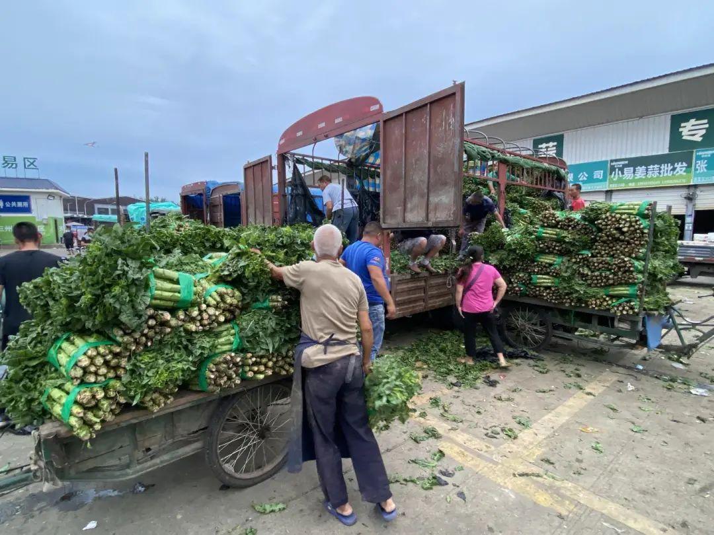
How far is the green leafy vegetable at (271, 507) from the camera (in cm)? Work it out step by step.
Opposite edges: (253, 509), (286, 506)
Physical size ≈ 24.9 cm
Size in pixels = √((286 − 253)² + (509 − 506)²) = 33 px
Focal length ≈ 380 px
Distance from the camera = focal length × physical size / size in pixels = 380 × 24.9 / 33 = 286.7 cm
